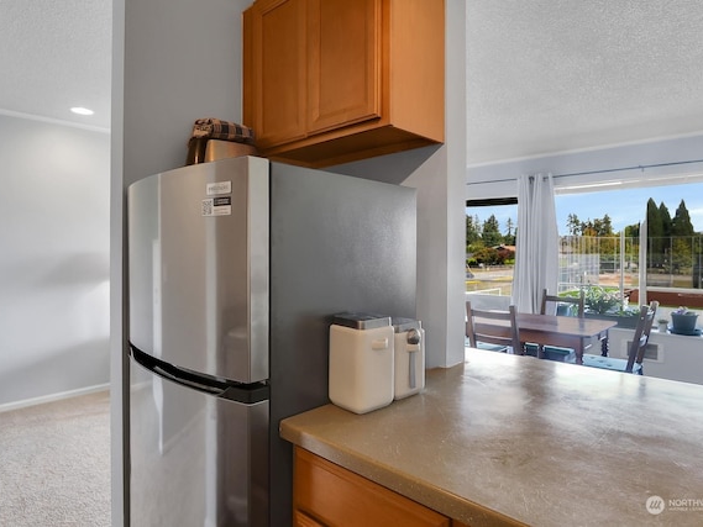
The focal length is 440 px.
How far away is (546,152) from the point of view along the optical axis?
4.92 meters

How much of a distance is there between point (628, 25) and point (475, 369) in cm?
198

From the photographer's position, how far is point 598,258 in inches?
192

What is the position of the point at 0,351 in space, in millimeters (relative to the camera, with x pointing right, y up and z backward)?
(-2909, -727, -3569)

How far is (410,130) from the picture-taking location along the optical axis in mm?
1410

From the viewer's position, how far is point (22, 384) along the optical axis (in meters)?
3.68

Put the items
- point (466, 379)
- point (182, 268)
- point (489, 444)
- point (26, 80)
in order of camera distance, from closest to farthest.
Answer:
point (489, 444), point (182, 268), point (466, 379), point (26, 80)

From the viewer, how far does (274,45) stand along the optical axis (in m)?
1.68

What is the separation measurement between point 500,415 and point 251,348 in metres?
0.65

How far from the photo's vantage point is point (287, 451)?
110 cm

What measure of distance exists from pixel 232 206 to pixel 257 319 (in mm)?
271

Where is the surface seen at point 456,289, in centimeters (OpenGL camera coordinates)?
(39, -10, -162)

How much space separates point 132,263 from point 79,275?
3.16 meters

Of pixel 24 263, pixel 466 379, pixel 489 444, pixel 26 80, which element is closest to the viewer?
pixel 489 444

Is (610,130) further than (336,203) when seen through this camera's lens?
Yes

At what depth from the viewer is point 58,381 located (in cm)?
388

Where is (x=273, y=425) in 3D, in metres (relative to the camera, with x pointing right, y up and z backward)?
(-0.19, -0.39, -1.06)

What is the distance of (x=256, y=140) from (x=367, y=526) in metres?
1.41

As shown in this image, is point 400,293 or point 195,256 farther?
point 400,293

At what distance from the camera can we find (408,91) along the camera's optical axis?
1.38 meters

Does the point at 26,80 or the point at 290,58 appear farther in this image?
the point at 26,80

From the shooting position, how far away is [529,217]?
16.7ft

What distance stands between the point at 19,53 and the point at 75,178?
1.54 meters
